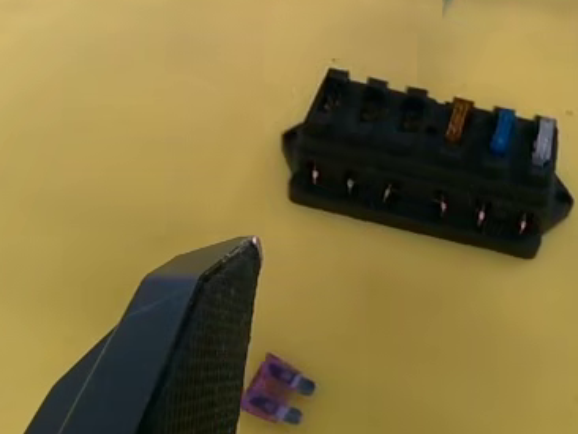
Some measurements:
* **the purple fuse at (275, 393) camera range:** 17.9 centimetres.
* **depth at the point at (425, 196):** 21.2 centimetres.
* **camera proximity the point at (183, 291) vs the point at (510, 153):** The point at (183, 291).
* **the point at (491, 270) depth:** 21.8 centimetres.
* **camera-to-point at (435, 205) distance:** 21.2 centimetres.
* **the point at (209, 272) vs the point at (476, 265) closest:** The point at (209, 272).
